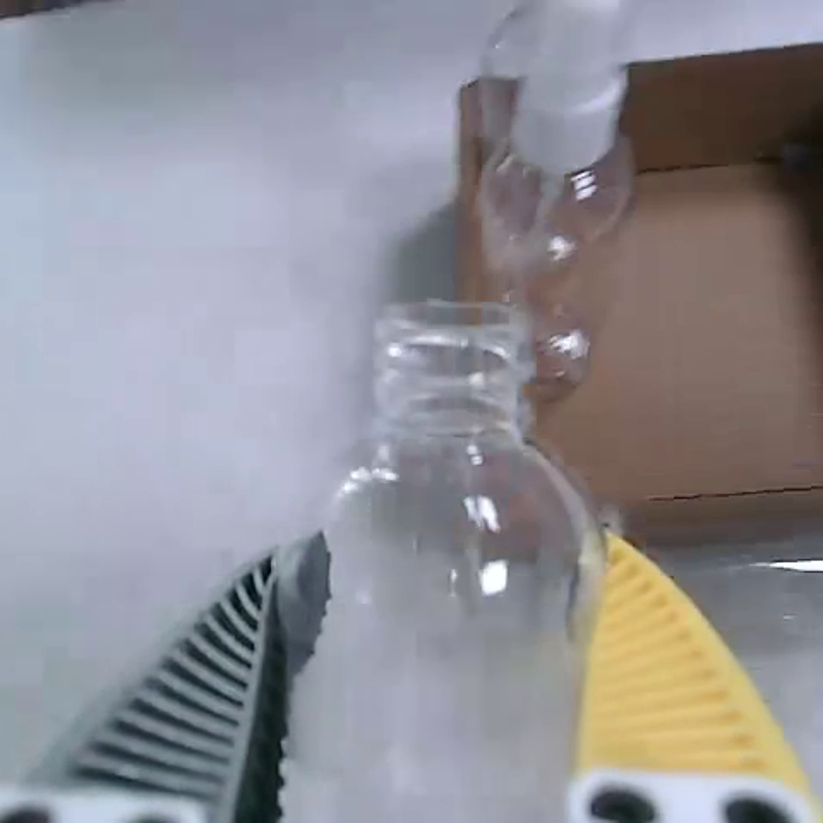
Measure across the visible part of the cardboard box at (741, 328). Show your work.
Actual size ≈ 16.2 cm
Opposite edges: (741, 54), (741, 535)
Apparent size = 535 − 54 = 481 px
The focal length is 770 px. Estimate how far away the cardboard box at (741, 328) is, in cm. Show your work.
Depth = focal length × actual size ÷ apparent size = 770 × 16.2 ÷ 481 = 25.9 cm
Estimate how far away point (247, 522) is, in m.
0.269
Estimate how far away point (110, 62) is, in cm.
37.1
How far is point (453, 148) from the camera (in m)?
0.328
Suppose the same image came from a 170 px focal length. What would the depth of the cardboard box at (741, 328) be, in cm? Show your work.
Depth = focal length × actual size ÷ apparent size = 170 × 16.2 ÷ 481 = 5.7 cm
